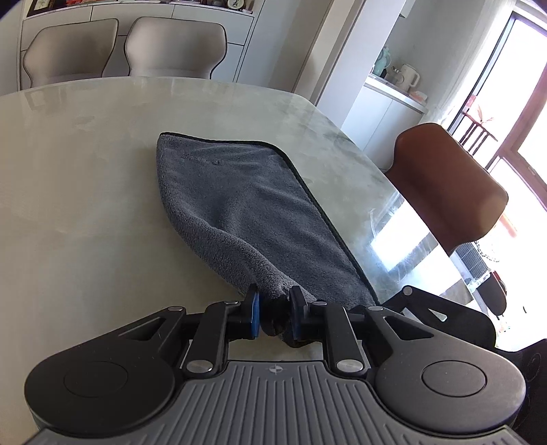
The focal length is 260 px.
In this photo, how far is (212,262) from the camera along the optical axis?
181 mm

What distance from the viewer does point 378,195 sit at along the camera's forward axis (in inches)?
16.33

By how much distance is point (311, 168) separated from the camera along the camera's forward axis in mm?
396

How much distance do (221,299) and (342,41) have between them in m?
1.367

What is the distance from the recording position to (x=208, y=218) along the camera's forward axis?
9.35 inches

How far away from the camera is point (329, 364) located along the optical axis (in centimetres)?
6.2

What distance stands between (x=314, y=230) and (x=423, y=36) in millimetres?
2572

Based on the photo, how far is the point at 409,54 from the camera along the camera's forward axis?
171.2 centimetres

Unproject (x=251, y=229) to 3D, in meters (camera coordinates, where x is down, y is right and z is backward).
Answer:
(-0.003, -0.022, -0.247)

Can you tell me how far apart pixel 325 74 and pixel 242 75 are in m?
0.456

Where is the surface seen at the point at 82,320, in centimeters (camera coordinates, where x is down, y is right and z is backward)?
(6.7, -14.5, -14.5)

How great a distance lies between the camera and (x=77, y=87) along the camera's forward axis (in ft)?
1.200

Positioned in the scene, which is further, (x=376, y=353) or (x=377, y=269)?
(x=377, y=269)

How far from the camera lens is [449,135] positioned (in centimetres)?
70.4

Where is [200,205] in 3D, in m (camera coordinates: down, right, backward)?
(-0.026, -0.072, -0.245)

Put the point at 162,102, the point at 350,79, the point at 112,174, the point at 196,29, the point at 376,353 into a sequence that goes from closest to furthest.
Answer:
the point at 376,353
the point at 112,174
the point at 162,102
the point at 196,29
the point at 350,79

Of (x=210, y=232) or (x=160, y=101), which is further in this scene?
(x=160, y=101)

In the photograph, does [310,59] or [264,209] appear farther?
[310,59]

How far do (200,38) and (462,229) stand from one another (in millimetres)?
1253

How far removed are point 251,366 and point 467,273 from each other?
89.74 inches

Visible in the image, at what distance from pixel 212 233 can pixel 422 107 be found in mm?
2301

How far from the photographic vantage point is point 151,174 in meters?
0.270

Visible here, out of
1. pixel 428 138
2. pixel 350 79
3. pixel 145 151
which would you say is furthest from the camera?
pixel 350 79
